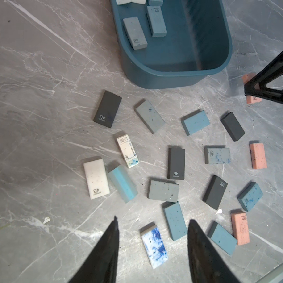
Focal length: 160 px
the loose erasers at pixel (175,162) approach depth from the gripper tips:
13.7 centimeters
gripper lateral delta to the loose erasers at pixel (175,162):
Right 3.2 centimeters
